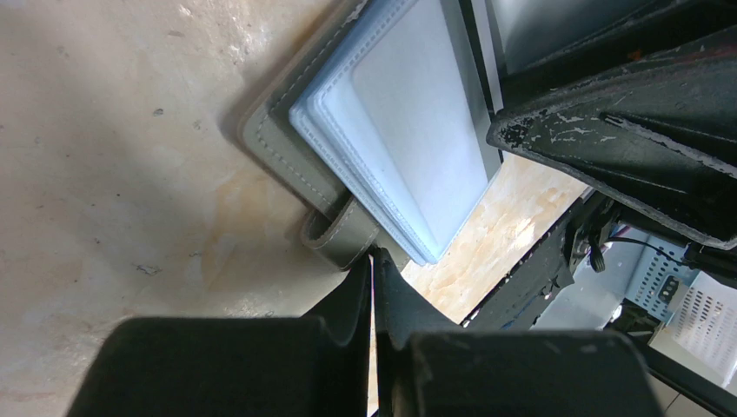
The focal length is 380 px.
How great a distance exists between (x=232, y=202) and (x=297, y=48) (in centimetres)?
4.4

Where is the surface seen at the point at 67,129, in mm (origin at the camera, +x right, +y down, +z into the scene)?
(-60, -15, 72)

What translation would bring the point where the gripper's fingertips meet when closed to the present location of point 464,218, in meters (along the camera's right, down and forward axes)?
(0.038, -0.015, 0.010)

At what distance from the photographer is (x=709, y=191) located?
0.116 m

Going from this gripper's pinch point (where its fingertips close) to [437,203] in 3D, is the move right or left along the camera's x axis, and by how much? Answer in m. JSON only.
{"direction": "right", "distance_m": 0.023}

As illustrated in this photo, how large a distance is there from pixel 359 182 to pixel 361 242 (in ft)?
0.089

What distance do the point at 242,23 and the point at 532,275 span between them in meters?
0.289

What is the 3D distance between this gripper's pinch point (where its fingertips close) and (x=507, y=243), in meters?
0.134

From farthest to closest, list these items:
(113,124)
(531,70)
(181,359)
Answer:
(531,70) > (113,124) > (181,359)

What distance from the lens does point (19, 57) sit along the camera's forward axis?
0.064 meters

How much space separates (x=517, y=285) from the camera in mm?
295

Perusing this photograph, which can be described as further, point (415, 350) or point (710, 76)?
point (710, 76)

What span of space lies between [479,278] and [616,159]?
13.7 cm

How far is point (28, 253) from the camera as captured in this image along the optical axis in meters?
0.076

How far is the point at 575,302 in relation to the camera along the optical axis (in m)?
0.458

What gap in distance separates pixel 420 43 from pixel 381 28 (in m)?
0.015

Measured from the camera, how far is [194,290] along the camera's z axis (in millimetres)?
106

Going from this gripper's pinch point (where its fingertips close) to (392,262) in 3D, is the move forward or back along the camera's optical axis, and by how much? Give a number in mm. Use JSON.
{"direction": "back", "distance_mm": 24}

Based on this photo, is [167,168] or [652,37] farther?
[652,37]

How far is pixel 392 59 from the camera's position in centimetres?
10.0

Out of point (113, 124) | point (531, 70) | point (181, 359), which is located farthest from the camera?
point (531, 70)

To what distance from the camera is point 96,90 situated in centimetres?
7.2

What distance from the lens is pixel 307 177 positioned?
110 mm

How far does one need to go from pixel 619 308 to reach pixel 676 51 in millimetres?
878

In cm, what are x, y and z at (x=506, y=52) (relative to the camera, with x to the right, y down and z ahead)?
(4.8, -5.7, 13.5)

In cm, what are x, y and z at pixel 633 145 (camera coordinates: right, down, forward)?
(7.9, -1.9, 11.4)
